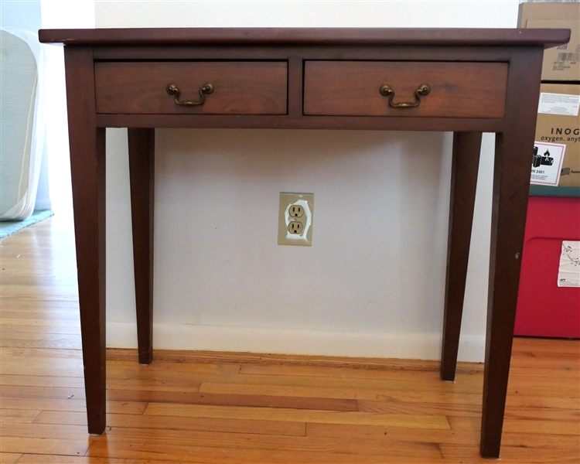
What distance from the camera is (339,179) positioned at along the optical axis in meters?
1.20

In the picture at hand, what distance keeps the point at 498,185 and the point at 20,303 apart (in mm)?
1503

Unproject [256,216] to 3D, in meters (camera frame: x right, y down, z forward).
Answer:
(-0.08, -0.04, 1.23)

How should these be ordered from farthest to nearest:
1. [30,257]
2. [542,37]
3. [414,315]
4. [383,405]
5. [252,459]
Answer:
[30,257]
[414,315]
[383,405]
[252,459]
[542,37]

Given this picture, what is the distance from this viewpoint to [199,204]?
123 cm

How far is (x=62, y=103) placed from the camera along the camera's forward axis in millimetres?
3066

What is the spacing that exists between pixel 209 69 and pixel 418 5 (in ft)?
1.89

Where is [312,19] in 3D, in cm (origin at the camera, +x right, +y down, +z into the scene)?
(5, -49, 112)

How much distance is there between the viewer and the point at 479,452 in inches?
35.8

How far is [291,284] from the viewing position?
4.12 ft

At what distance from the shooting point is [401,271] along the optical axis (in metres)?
1.23

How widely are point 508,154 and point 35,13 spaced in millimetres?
3027

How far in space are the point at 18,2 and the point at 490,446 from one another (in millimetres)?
3268

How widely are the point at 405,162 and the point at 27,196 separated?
2313 millimetres

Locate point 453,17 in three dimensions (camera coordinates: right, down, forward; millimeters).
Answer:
(369, -485, 1101)

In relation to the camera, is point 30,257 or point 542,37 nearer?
point 542,37

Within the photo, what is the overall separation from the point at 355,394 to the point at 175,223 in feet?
1.97

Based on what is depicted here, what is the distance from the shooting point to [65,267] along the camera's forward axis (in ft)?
6.54

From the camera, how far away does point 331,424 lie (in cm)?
98

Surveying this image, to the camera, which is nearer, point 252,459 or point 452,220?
point 252,459

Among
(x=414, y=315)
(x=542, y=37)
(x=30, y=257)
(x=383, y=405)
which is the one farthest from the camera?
(x=30, y=257)

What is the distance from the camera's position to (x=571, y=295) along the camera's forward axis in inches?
55.0

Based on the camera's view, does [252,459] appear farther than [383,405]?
No
